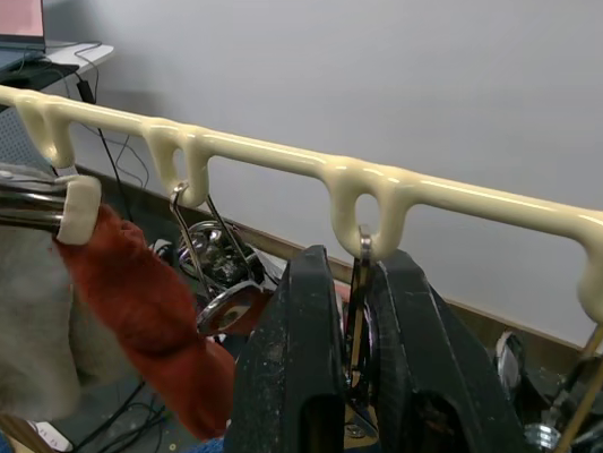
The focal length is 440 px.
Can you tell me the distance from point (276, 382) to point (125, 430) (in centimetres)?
105.2

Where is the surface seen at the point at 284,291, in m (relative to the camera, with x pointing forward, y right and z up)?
(0.078, -0.003, -0.011)

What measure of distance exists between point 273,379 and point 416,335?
0.89 inches

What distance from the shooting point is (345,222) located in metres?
0.089

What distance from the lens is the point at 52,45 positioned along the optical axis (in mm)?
1003

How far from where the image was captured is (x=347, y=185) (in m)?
0.087

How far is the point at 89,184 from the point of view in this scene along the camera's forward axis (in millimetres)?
136

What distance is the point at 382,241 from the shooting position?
8.5 centimetres

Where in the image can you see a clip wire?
(358, 290)

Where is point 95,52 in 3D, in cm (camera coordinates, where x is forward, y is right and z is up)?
(95.1, -45.3, 38.2)

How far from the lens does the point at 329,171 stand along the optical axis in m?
0.088

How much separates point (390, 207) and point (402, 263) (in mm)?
11

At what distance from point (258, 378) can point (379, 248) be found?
0.116 feet

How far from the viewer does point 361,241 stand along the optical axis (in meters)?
0.088

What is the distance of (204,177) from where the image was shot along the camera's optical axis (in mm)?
106
